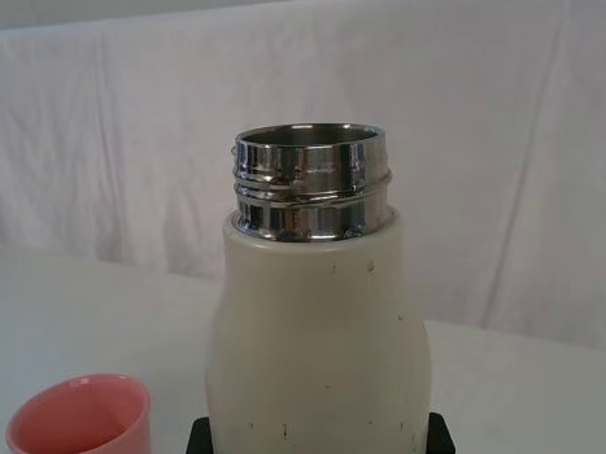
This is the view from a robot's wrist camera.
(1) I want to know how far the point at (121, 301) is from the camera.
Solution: 57.2 cm.
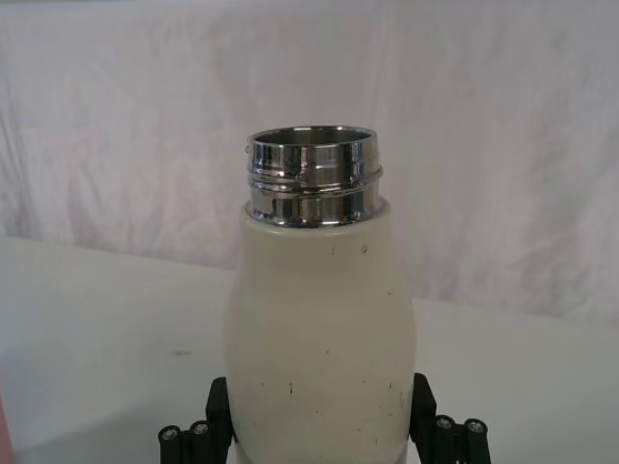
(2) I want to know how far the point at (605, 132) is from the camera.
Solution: 43.9 cm.
